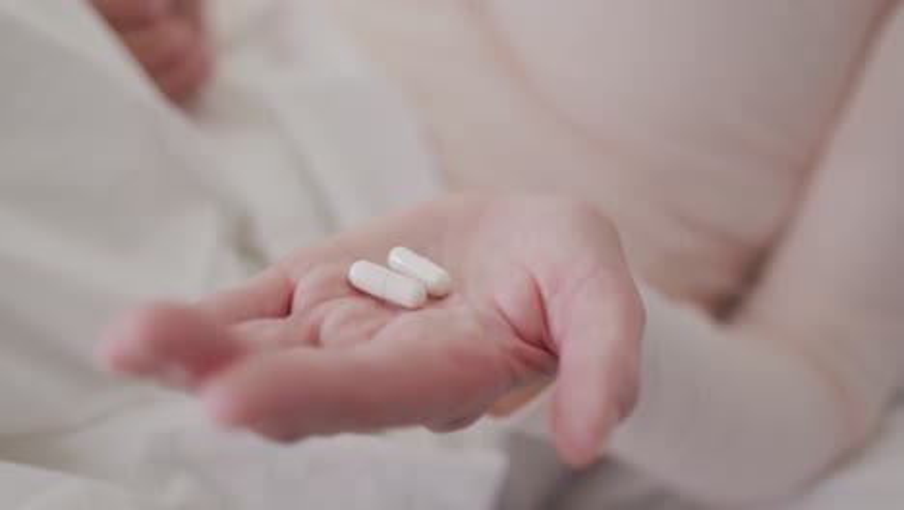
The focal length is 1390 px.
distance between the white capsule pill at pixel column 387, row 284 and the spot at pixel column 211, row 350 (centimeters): 7.1
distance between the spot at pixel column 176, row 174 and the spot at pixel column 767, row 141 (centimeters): 19.8
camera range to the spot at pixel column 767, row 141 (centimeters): 47.4
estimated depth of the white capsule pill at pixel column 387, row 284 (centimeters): 31.7
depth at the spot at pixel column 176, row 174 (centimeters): 45.0
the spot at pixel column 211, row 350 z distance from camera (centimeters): 25.3
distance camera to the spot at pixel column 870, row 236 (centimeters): 44.6
